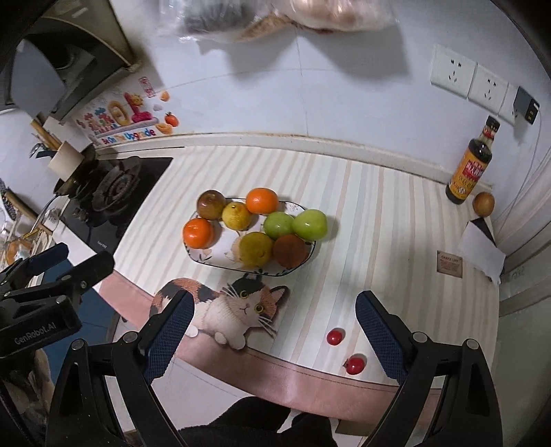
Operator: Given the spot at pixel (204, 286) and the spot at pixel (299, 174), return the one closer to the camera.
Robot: spot at pixel (204, 286)
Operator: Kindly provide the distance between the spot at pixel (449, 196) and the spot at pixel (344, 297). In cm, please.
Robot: 38
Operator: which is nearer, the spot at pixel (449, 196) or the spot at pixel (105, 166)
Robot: spot at pixel (449, 196)
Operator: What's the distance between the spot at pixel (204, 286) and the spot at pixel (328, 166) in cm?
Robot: 40
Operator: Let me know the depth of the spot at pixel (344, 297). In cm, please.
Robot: 35
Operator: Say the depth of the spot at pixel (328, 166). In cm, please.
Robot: 50
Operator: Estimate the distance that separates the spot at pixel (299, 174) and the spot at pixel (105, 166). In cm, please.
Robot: 95
